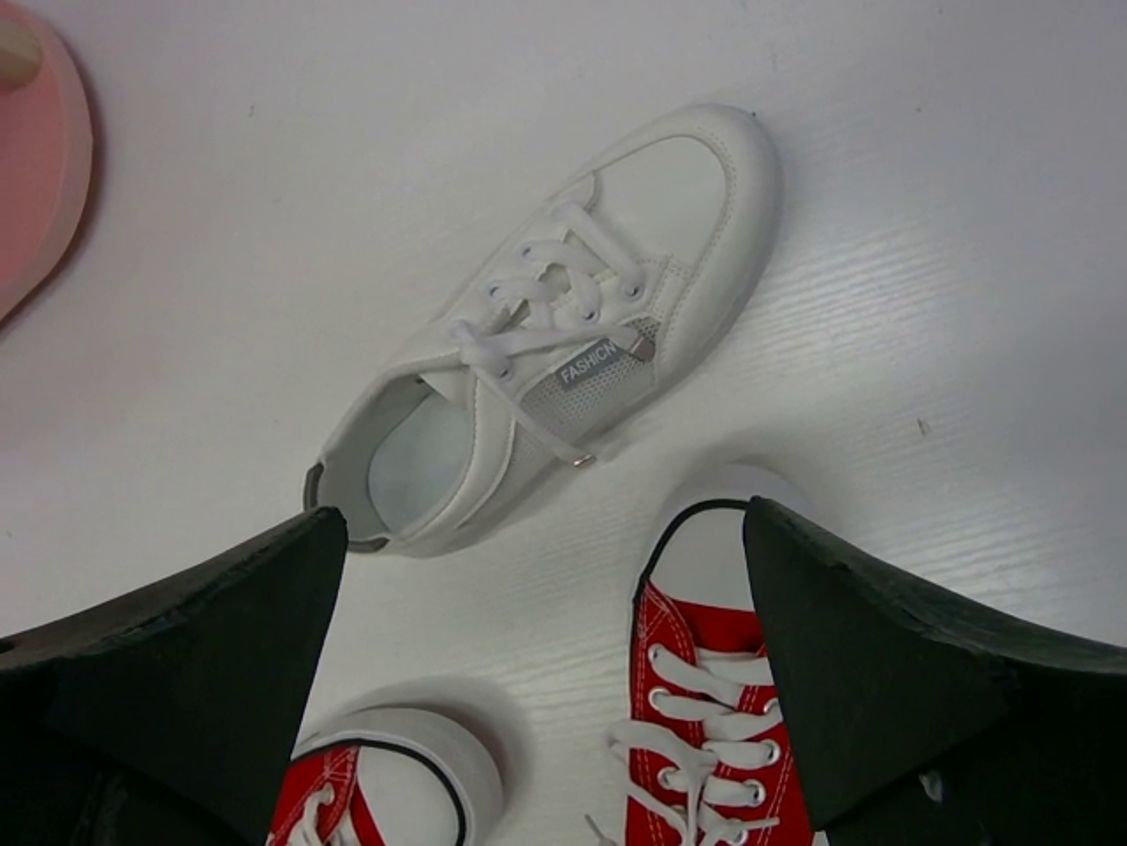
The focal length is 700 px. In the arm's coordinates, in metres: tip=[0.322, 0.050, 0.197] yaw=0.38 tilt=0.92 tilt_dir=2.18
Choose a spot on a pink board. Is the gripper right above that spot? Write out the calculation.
Pink board: at (44, 115)
Going straight down, the gripper lands at: (669, 475)
Error right in the picture ≈ -0.326 m
Error up in the picture ≈ 0.195 m
Picture right, in the arm's axes = (cos(yaw), sin(yaw)) = (cos(0.38), sin(0.38)) = (0.929, 0.371)
Picture up, in the arm's axes = (-sin(yaw), cos(yaw)) = (-0.371, 0.929)
Move = error right × picture right + error up × picture up = -0.326 × (0.929, 0.371) + 0.195 × (-0.371, 0.929) = (-0.375, 0.060) m
New position = tip + move = (0.322, 0.050) + (-0.375, 0.060) = (-0.053, 0.110) m
Length of the move = √((-0.375)² + 0.060²) = 0.380 m
Lined up (within 0.02 m)? 0.380 ≥ 0.02, so no
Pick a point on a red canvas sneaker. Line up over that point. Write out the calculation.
Red canvas sneaker: at (390, 776)
Going straight down, the gripper lands at: (669, 475)
Error right in the picture ≈ -0.124 m
Error up in the picture ≈ -0.136 m
Picture right, in the arm's axes = (cos(yaw), sin(yaw)) = (cos(0.38), sin(0.38)) = (0.929, 0.371)
Picture up, in the arm's axes = (-sin(yaw), cos(yaw)) = (-0.371, 0.929)
Move = error right × picture right + error up × picture up = -0.124 × (0.929, 0.371) + (-0.136) × (-0.371, 0.929) = (-0.065, -0.172) m
New position = tip + move = (0.322, 0.050) + (-0.065, -0.172) = (0.257, -0.122) m
Length of the move = √((-0.065)² + (-0.172)²) = 0.184 m
Already lined up (within 0.02 m)? 0.184 ≥ 0.02, so no
